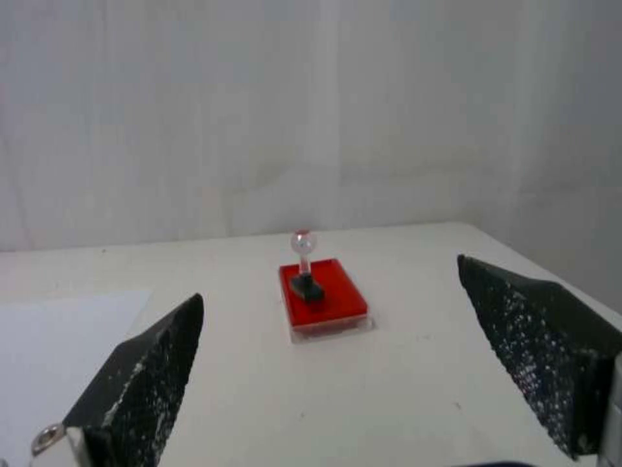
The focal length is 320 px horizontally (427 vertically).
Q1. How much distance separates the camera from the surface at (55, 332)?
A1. 35.9 centimeters

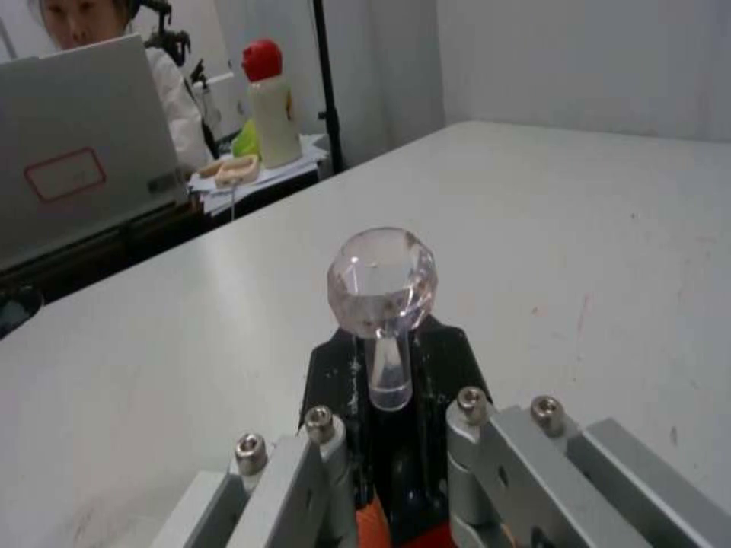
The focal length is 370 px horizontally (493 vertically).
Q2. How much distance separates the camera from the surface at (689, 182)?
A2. 26.8 centimeters

